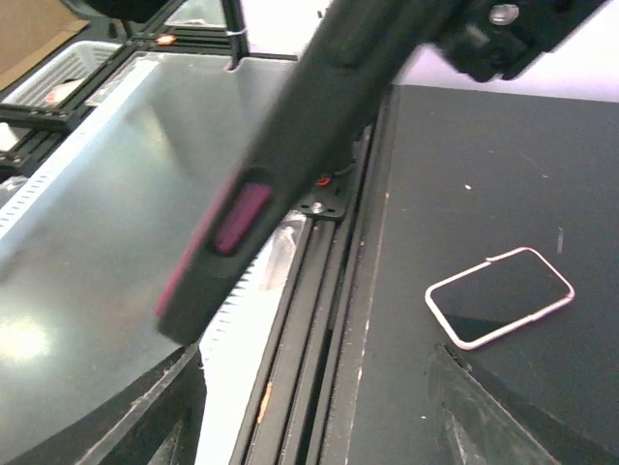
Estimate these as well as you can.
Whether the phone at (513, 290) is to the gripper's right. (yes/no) yes
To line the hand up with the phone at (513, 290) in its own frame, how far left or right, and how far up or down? right 22.5 cm, down 17.0 cm
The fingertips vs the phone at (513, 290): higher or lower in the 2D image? lower
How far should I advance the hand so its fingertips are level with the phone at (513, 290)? 28.5 cm
